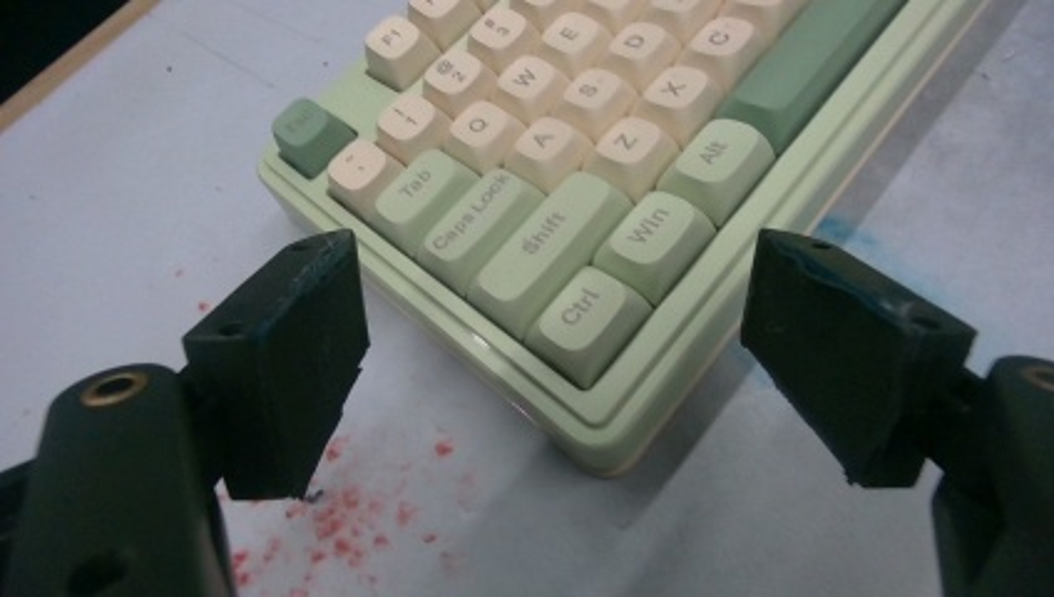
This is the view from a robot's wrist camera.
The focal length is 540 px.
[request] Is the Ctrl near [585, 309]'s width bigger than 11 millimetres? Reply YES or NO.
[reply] YES
